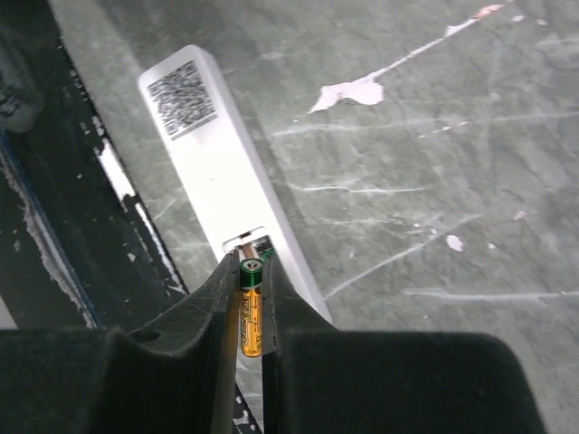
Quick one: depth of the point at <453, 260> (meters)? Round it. 0.18 meters
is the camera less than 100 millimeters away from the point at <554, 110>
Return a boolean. false
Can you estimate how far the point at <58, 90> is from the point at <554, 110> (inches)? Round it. 10 inches
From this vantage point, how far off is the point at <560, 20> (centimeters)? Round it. 16 centimeters
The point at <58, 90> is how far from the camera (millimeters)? 209 millimeters
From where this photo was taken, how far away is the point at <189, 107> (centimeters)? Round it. 17 centimeters
